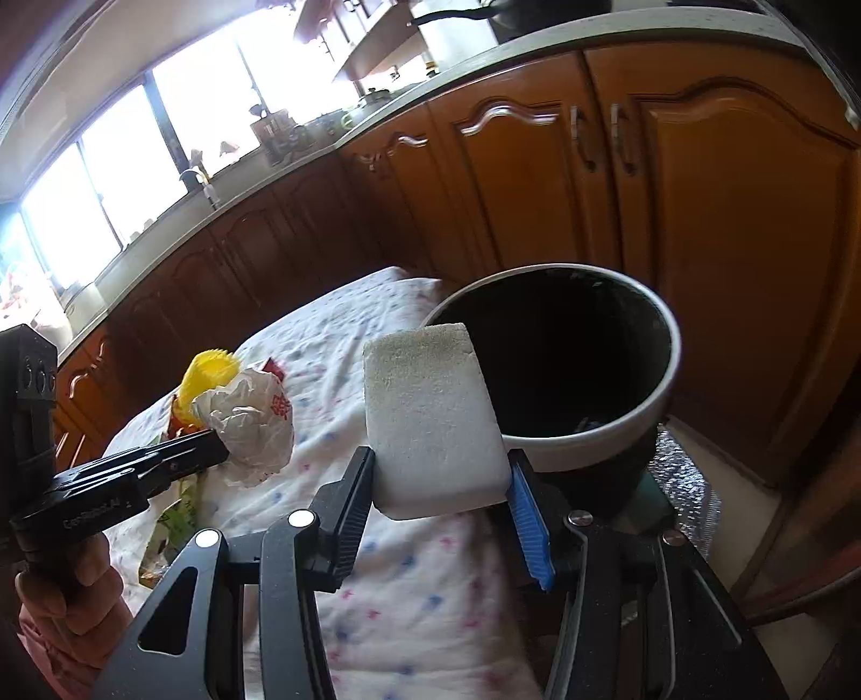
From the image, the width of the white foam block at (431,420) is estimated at 4.9 cm.
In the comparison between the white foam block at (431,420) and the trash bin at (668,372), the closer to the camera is the white foam block.
